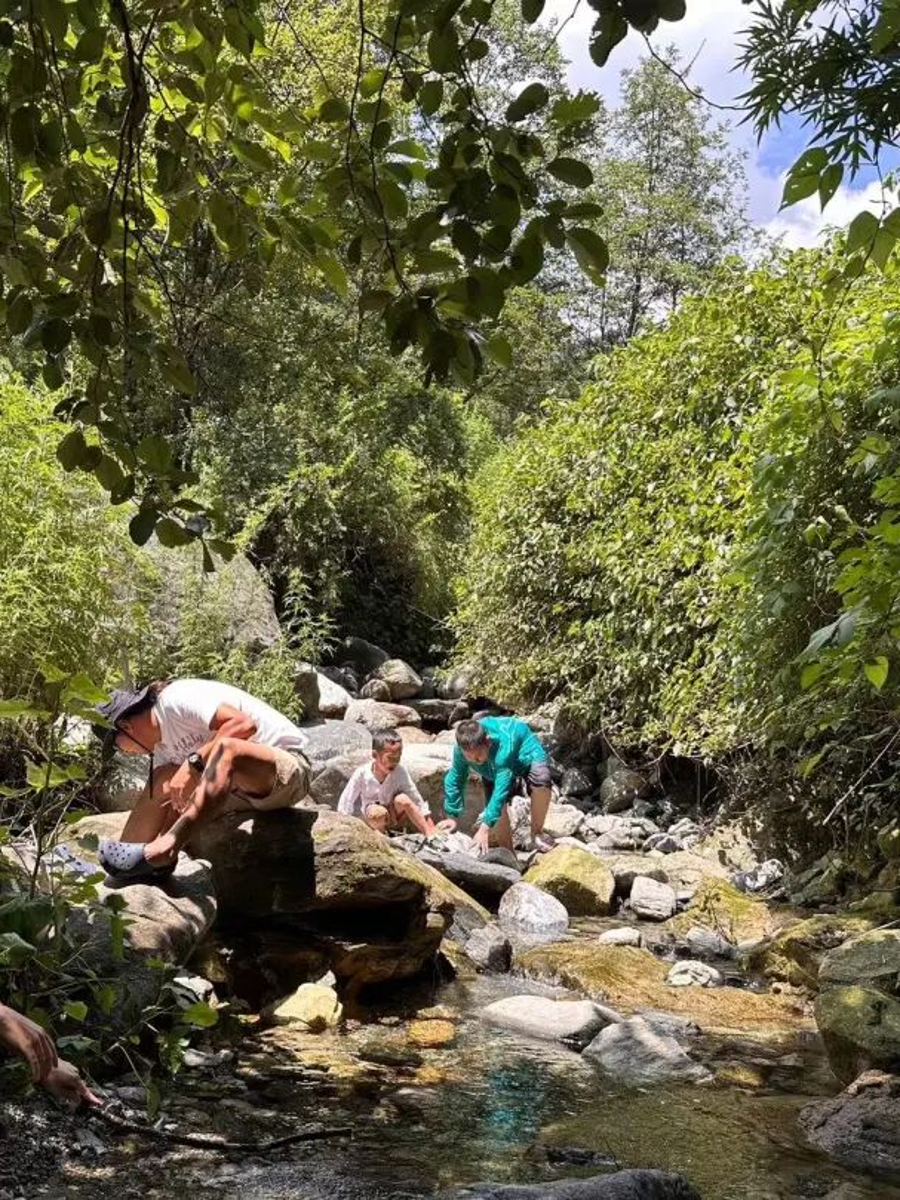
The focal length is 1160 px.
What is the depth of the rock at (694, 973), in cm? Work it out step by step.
Edges: (666, 976), (723, 977)
True size ≈ 34.1 cm
Size in the image = √((723 - 666)² + (977 - 976)²) = 57 px
Distance = focal length · true size / size in the image = 1160 · 34.1 / 57 = 694.0 cm
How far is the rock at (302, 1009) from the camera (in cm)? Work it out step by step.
Edges: (270, 1010), (342, 1010)
True size ≈ 34.9 cm
Size in the image = 342 - 270 = 72 px
Distance = focal length · true size / size in the image = 1160 · 34.9 / 72 = 562.3 cm
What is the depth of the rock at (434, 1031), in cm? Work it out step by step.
Edges: (406, 1033), (457, 1033)
True size ≈ 25.0 cm
Size in the image = 457 - 406 = 51 px
Distance = focal length · true size / size in the image = 1160 · 25.0 / 51 = 568.6 cm
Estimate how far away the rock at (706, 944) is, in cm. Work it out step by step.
Edges: (682, 936), (735, 950)
True size ≈ 35.4 cm
Size in the image = √((735 - 682)² + (950 - 936)²) = 55 px
Distance = focal length · true size / size in the image = 1160 · 35.4 / 55 = 746.6 cm
